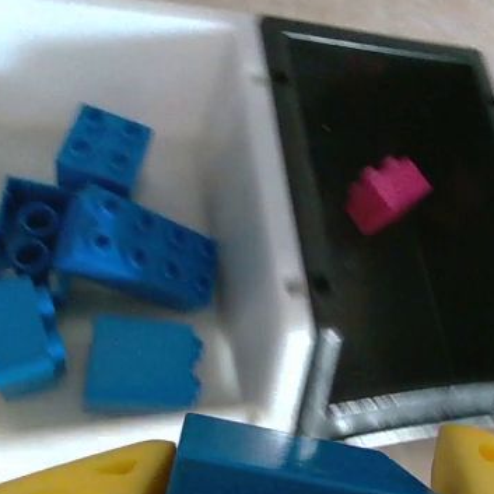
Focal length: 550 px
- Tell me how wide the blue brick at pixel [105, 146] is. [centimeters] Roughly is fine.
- about 3 cm
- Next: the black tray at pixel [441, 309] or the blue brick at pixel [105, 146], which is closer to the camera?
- the blue brick
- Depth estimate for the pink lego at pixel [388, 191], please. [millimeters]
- about 281 mm
